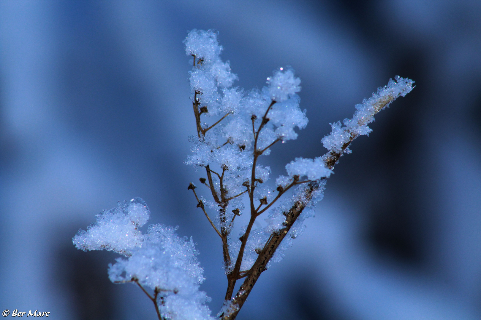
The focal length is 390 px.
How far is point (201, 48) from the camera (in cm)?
8.1
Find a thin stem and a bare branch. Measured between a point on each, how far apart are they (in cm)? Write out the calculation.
Thin stem: pixel (252, 208), depth ≈ 7.4 cm
Bare branch: pixel (206, 214), depth ≈ 8.1 cm
Gap in the image plane ≈ 1.0 cm
Depth gap = 8.1 − 7.4 = 0.7 cm
Total distance = √(gap in the image plane² + depth gap²) = √(1.0² + 0.7²) = 1.2 cm
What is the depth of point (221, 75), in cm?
8.1
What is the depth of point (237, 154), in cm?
8.0
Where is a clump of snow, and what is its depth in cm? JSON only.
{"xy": [116, 229], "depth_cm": 7.8}
